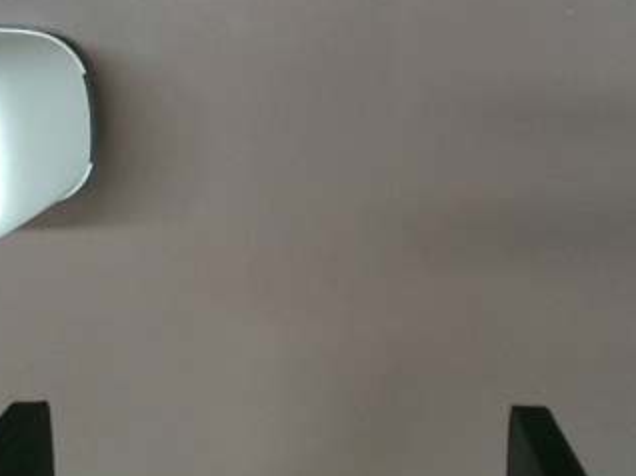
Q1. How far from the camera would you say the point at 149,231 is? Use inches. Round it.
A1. 25

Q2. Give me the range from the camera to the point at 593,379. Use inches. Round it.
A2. 26

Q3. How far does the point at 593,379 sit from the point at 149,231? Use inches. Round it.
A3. 15

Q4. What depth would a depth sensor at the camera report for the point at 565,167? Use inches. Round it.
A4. 24

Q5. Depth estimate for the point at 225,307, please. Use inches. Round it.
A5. 26

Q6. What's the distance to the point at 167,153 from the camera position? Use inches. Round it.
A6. 24

